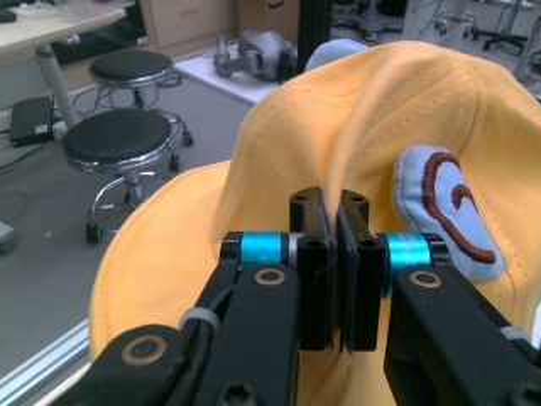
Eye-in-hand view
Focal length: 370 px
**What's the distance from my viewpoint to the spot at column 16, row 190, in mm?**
About 1563 mm

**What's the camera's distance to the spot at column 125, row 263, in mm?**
About 155 mm

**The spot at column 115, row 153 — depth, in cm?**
About 102.7 cm

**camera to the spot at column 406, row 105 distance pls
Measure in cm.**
About 13.4 cm

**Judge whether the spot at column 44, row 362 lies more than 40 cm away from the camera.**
Yes

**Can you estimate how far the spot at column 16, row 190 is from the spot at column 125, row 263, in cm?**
About 172.1 cm

